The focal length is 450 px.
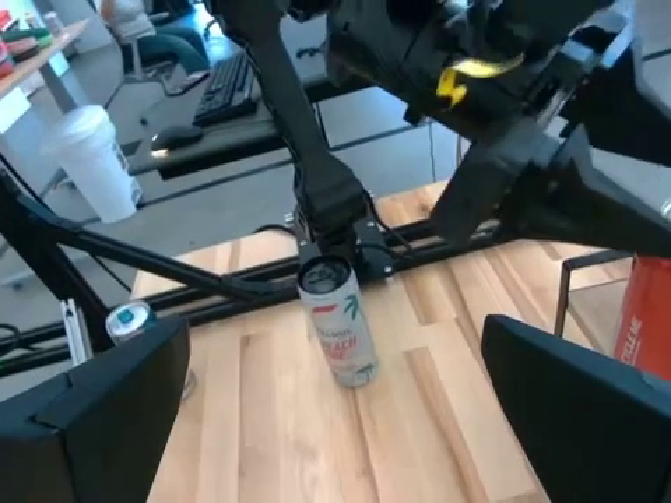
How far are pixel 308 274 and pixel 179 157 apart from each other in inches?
25.46

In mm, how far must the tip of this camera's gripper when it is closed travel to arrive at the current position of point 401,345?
449

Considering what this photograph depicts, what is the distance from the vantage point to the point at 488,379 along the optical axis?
48.6cm

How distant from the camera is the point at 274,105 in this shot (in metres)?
0.512

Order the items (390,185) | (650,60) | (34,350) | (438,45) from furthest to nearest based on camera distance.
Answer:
(650,60)
(390,185)
(34,350)
(438,45)

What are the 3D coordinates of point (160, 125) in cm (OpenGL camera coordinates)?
(-43.6, 31.4, -109.0)

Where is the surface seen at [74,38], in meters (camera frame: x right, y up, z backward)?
(-1.544, 1.265, -2.547)

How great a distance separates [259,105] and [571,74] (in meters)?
0.902

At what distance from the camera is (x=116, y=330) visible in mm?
472

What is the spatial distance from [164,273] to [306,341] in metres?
0.206

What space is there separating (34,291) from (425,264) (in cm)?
237.2

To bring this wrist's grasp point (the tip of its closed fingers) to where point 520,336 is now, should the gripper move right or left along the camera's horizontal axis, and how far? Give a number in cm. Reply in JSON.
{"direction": "right", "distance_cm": 3.6}

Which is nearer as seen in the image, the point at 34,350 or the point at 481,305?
the point at 481,305

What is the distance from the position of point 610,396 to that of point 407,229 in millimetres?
610

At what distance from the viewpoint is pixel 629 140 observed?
0.273 meters

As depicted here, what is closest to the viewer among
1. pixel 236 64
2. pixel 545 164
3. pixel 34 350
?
pixel 545 164

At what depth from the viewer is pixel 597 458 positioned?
0.075 metres

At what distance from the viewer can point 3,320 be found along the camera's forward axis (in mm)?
2128

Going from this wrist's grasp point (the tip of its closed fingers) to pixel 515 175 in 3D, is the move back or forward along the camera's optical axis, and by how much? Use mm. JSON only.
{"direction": "forward", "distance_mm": 69}

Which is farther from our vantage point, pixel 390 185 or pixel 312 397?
pixel 390 185

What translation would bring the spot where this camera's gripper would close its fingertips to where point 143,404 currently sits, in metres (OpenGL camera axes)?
(-0.036, -0.008, 0.031)

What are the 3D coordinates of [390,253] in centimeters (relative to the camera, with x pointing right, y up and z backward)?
(7.4, -0.3, -63.4)

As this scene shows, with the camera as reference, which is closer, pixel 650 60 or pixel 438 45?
pixel 438 45

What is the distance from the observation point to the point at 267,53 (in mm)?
495

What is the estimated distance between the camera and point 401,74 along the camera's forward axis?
0.247 metres

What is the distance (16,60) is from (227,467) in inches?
98.78

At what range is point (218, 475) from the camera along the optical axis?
0.464 meters
